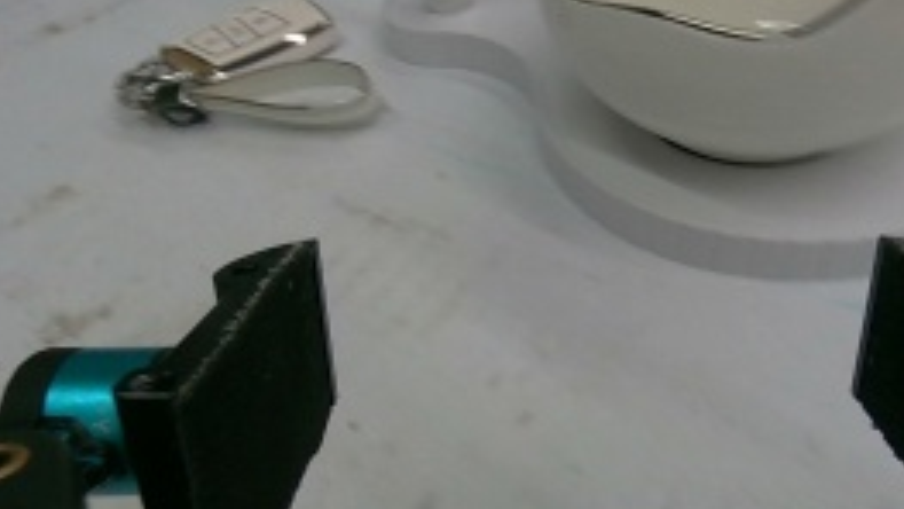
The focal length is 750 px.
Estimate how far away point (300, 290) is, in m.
0.102
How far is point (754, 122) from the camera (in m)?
0.186
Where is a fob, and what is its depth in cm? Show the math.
Position in the image: (280, 29)
Opposite edges: (163, 59), (333, 17)
Apparent size = √((333 − 163)² + (59 − 17)²) = 175 px
Real size ≈ 7.0 cm
Distance from the camera = focal length × real size ÷ apparent size = 750 × 7.0 ÷ 175 = 30.0 cm
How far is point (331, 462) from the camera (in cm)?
18.2
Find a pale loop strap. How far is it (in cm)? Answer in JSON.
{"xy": [280, 94], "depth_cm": 29.8}
